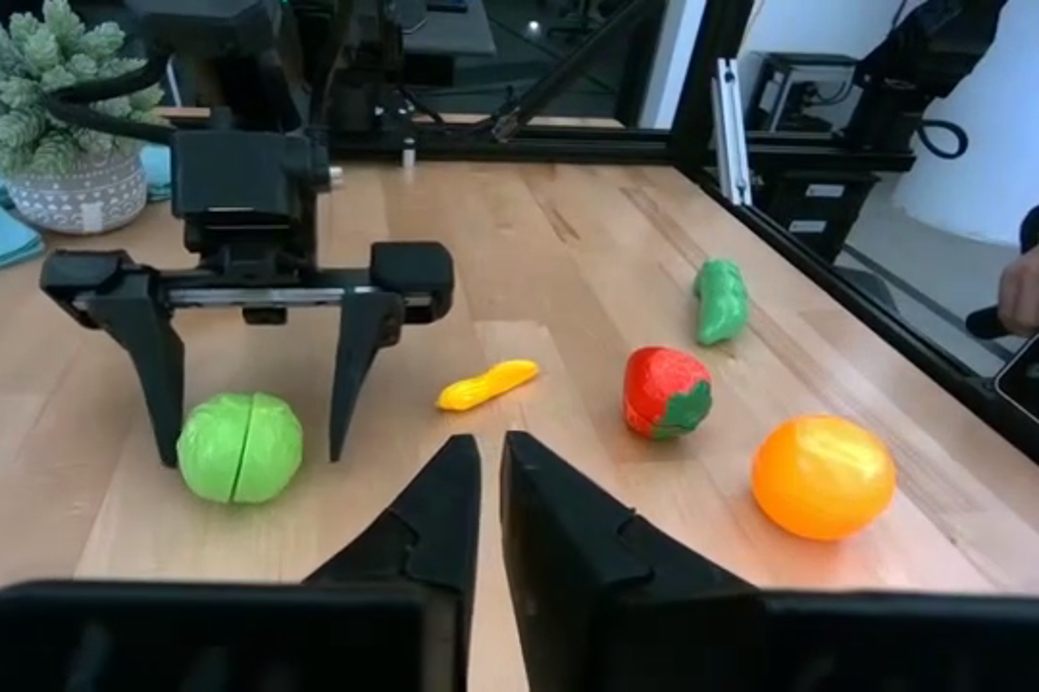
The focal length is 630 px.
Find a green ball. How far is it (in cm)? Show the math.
Position in the image: (241, 439)
Opposite edges: (177, 447), (301, 447)
Size in pixels = 301 - 177 = 124 px
Physical size ≈ 5.1 cm
Distance from the camera = focal length × physical size / size in pixels = 630 × 5.1 / 124 = 25.9 cm
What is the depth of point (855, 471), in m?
0.25
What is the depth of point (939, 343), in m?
0.41
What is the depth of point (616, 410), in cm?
34.1
